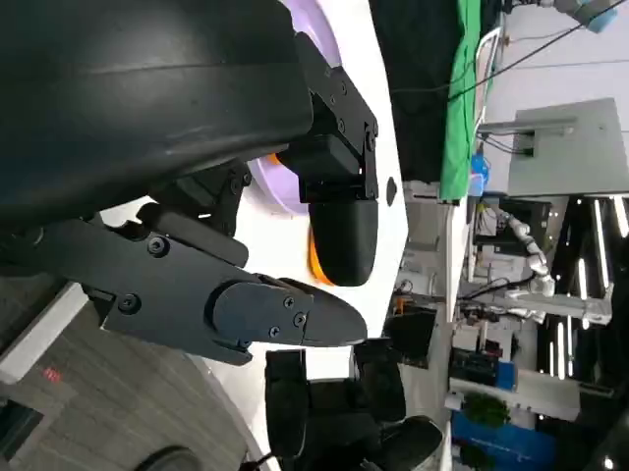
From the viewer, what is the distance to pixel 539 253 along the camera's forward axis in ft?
6.672

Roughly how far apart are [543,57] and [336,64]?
185.7 centimetres

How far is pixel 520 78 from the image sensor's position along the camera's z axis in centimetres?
189.3

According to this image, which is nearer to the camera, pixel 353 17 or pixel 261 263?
pixel 261 263

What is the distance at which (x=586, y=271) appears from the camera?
4180 millimetres

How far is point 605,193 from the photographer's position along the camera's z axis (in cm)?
118.5

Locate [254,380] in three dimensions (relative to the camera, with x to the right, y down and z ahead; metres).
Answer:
(-0.058, 0.127, 0.340)

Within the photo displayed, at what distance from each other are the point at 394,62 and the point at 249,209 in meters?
0.680

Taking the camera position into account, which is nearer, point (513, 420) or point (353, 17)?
point (353, 17)

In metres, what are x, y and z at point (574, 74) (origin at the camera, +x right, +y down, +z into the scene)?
(1.197, -0.771, 1.798)

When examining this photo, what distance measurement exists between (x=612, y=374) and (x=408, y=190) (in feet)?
15.128

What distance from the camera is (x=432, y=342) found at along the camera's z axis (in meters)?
2.752

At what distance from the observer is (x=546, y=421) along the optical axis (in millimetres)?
4473

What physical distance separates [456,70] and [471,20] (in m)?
0.109

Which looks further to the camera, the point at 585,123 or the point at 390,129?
the point at 585,123

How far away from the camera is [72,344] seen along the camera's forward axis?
2.962 feet

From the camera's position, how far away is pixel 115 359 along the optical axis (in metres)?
1.009

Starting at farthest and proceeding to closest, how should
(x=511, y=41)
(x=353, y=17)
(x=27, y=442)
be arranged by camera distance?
1. (x=511, y=41)
2. (x=27, y=442)
3. (x=353, y=17)

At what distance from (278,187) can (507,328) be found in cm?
529.9

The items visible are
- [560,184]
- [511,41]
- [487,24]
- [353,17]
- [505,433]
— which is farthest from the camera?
[505,433]

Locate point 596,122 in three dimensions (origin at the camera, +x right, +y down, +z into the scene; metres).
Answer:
(0.968, -0.405, 1.340)

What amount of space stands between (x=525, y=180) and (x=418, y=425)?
4.086 ft

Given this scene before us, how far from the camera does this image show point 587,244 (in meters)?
4.223
